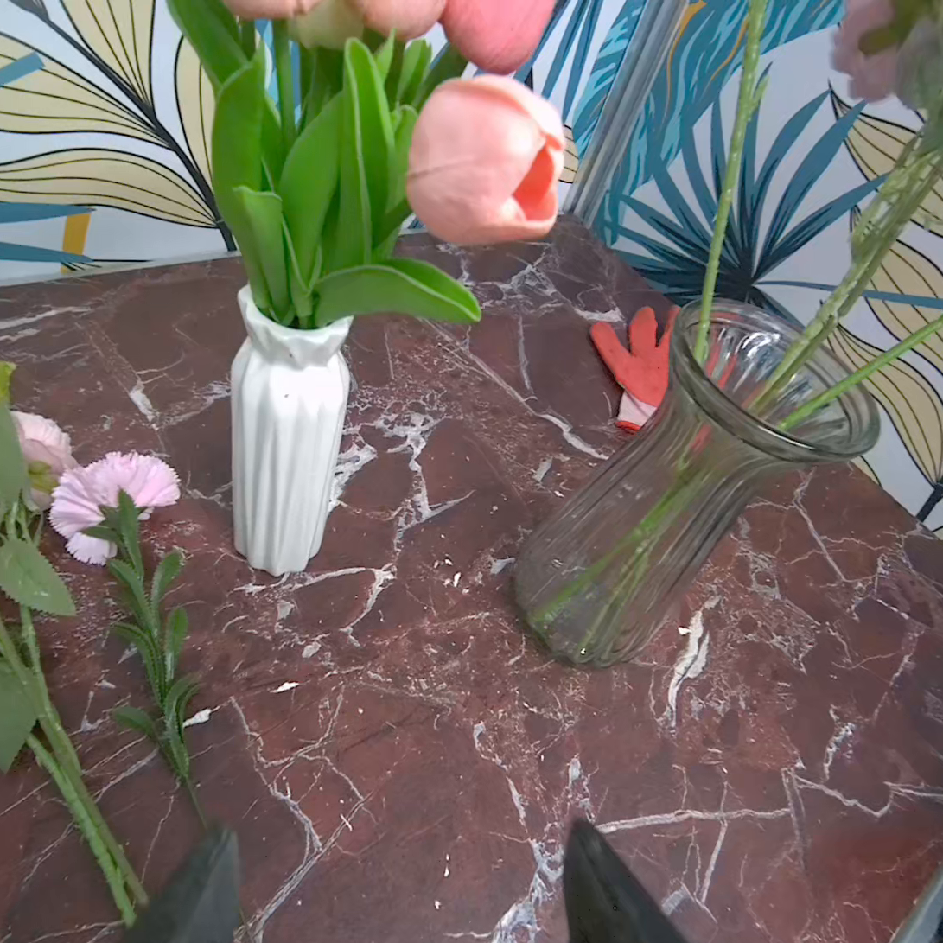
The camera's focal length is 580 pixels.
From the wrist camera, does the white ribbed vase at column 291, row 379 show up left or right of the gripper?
Left for the white ribbed vase at column 291, row 379.
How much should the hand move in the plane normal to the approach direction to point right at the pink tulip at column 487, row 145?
Move the gripper 21 mm right and 99 mm up.
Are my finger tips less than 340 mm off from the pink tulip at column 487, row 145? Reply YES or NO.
YES
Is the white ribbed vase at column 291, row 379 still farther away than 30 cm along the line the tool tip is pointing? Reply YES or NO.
NO
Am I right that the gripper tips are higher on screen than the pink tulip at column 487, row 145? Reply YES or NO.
NO.
